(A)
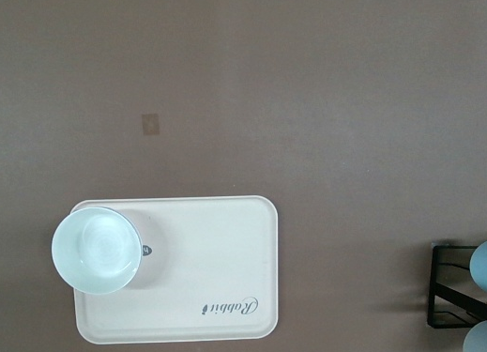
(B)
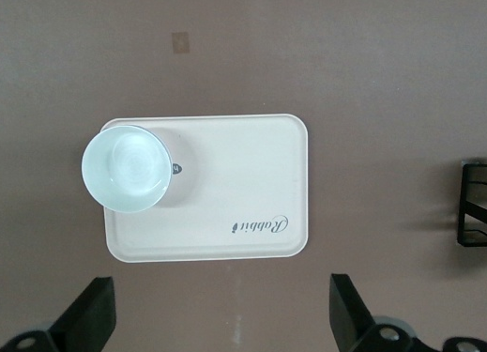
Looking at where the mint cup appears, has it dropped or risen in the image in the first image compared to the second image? Dropped.
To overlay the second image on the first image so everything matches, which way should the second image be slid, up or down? Down.
